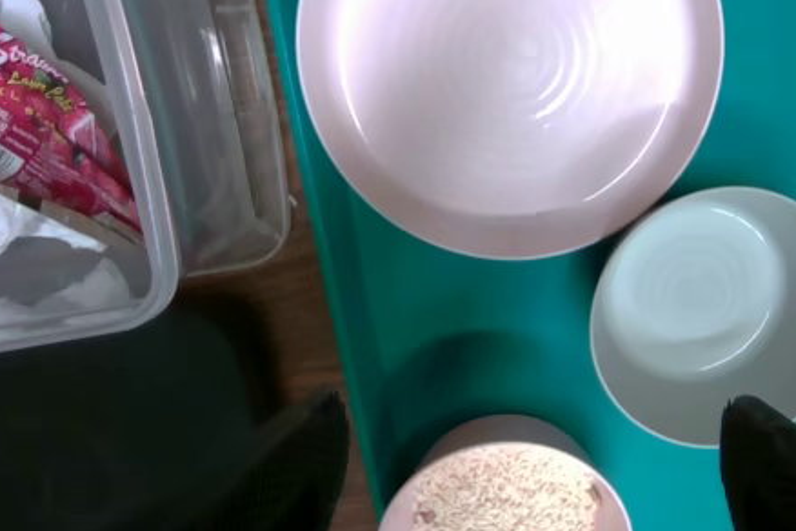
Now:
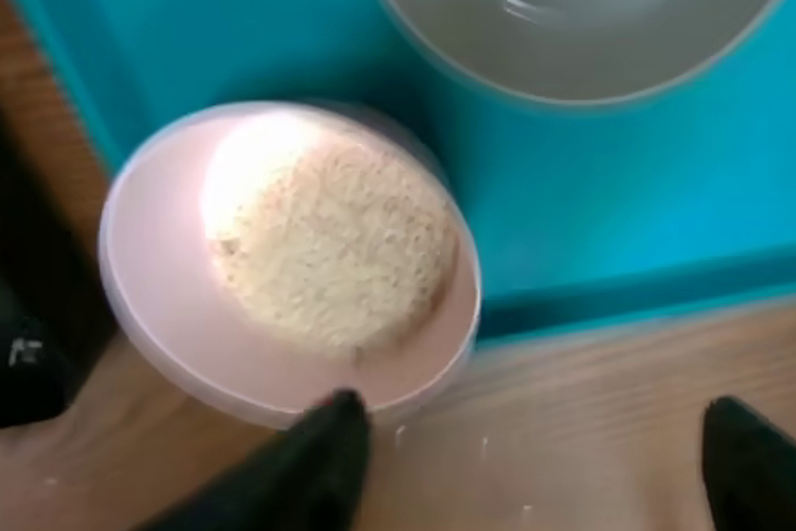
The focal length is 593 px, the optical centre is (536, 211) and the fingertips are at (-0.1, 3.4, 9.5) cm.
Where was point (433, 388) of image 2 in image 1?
out of view
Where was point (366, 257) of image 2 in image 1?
[532, 529]
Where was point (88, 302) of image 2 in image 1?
out of view
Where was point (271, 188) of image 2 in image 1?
[466, 474]
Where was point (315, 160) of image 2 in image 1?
[501, 456]
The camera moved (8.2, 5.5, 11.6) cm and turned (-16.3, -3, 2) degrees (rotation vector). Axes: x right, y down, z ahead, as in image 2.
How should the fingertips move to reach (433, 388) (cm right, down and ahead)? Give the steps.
Same point in image 1: out of view, so can't triangulate
Depth ~ 21.4 cm
Right of the camera = (x - centre x) * depth / focal length = (433 - 536) * 21.4 / 593 = -3.7 cm
Down from the camera = (y - centre y) * depth / focal length = (388 - 211) * 21.4 / 593 = 6.4 cm
From the fingertips = (right, down, depth) - fingertips = (-3.7, 6.4, 21.4) - (-0.1, 3.4, 9.5) = (-3.6, 3.0, 11.9) cm
If I closed now, would that point be between the fingertips? no
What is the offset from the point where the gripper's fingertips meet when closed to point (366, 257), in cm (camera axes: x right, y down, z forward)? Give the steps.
Same point in image 1: (532, 529)
Lens distortion: small
Without the rotation = (532, 529) rotated by (16.3, 3, -2) degrees = (569, 336)
Parallax in x = 569 - 366 = 203 px
Pixels from centre = 569 - 536 = 33 px
Depth = (focal length * move right - pixels from centre * move ahead) / parallax = (593 * 8.2 - 33 * 11.6) / 203 = (4862.6 - 382.8) / 203 = 4479.8 / 203 = 22.1 cm
Right of the camera = (x - centre x) * depth / focal length = (366 - 536) * 22.1 / 593 = -6.3 cm
Down from the camera = (y - centre y) * depth / focal length = (257 - 211) * 22.1 / 593 = 1.7 cm
From the fingertips = (right, down, depth) - fingertips = (-6.3, 1.7, 22.1) - (-0.1, 3.4, 9.5) = (-6.2, -1.7, 12.6) cm
If I closed now, would that point be between the fingertips? no
